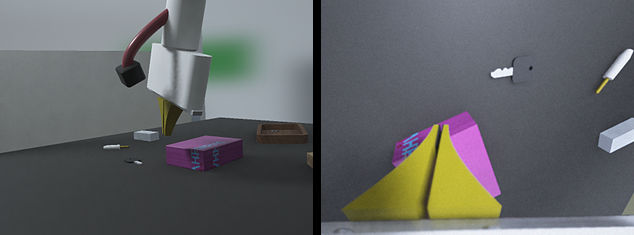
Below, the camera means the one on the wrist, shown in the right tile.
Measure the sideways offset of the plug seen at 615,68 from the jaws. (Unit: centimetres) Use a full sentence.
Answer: The lateral shift required before the jaws line up with the plug seen at 615,68 is 17.4 centimetres right.
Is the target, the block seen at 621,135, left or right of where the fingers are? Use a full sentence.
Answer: Relative to the end effector, the block seen at 621,135 falls on the right.
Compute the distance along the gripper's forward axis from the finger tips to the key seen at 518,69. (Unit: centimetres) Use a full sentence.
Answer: In the pointing direction, the distance still to close between the jaws and the key seen at 518,69 is 6.6 centimetres.
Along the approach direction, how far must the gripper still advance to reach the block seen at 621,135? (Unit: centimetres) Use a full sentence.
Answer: The forward offset of the block seen at 621,135 from the gripper's fingertips along the gripper's axis is 8.2 centimetres.
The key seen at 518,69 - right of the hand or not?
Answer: yes
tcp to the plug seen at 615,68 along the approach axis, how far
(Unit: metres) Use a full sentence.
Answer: Along the tool axis, the plug seen at 615,68 sits beyond the tool tip by 0.088 metres.
